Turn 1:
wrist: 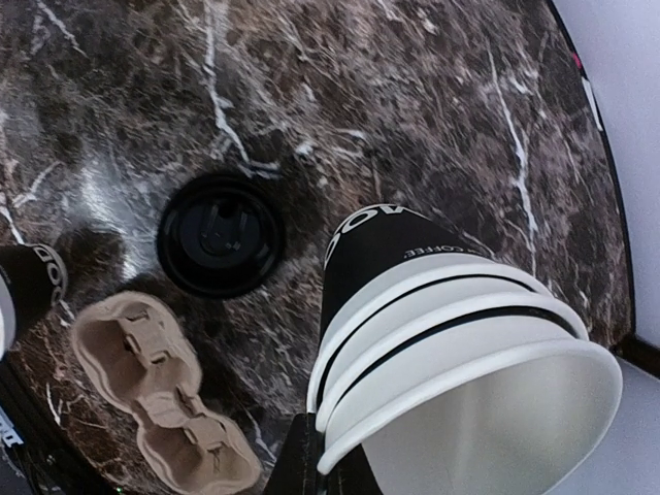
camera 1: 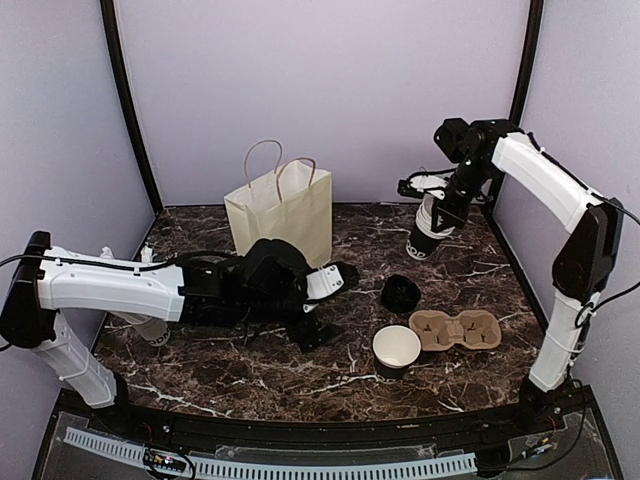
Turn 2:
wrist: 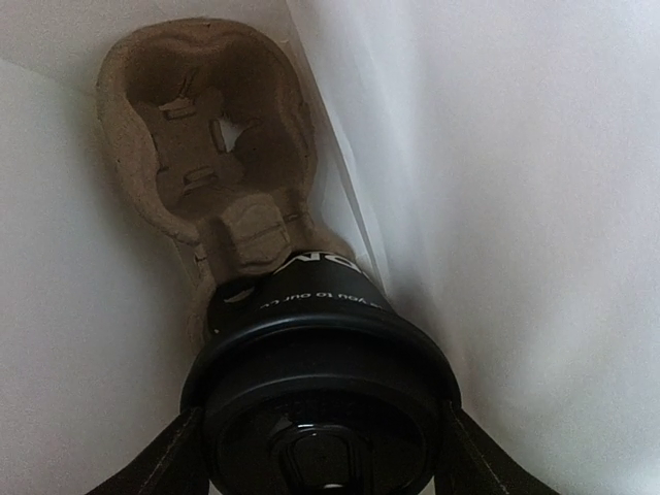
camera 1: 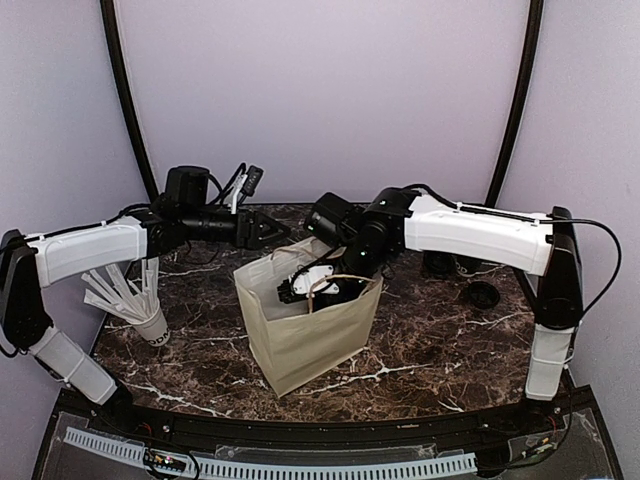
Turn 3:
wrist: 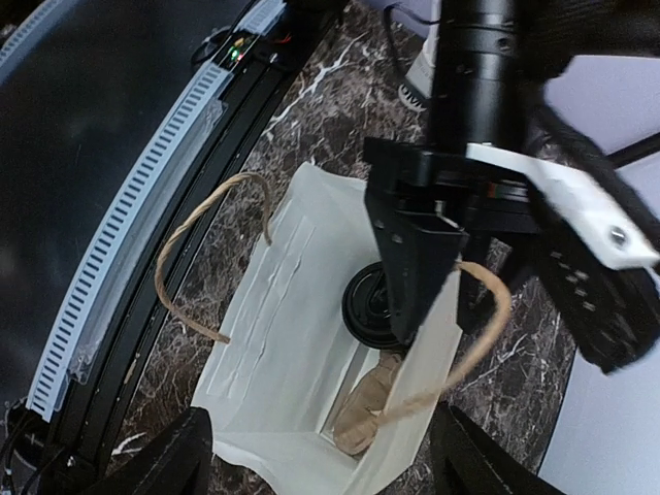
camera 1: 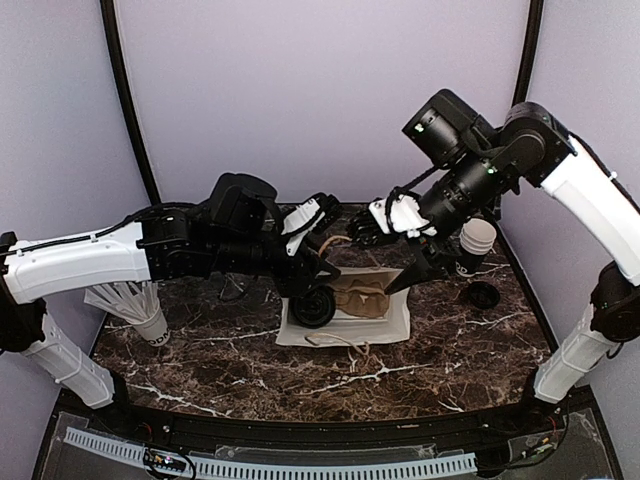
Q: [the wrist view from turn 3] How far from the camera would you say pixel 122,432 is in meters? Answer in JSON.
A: {"answer_m": 0.341}
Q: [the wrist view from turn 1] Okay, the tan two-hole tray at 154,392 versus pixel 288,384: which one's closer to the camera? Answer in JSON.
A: {"answer": "tan two-hole tray at 154,392"}
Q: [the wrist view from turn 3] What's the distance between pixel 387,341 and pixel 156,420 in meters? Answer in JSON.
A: {"answer_m": 0.286}
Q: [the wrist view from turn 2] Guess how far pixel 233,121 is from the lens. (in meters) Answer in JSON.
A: {"answer_m": 0.157}
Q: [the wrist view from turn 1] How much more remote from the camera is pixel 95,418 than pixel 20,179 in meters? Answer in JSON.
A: {"answer_m": 0.047}
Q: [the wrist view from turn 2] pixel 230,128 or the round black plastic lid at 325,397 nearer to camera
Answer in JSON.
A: {"answer": "round black plastic lid at 325,397"}
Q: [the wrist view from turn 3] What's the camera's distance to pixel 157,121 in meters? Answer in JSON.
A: {"answer_m": 0.418}
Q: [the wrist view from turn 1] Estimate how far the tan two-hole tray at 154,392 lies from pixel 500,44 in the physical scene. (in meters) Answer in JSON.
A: {"answer_m": 0.447}
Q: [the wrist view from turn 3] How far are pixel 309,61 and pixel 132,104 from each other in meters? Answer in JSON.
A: {"answer_m": 0.276}
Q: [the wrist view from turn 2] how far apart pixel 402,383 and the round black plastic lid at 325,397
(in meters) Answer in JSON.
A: {"answer_m": 0.019}
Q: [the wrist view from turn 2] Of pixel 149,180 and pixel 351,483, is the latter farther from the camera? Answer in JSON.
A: {"answer": false}
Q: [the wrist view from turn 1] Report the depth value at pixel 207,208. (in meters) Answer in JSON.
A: {"answer_m": 0.231}
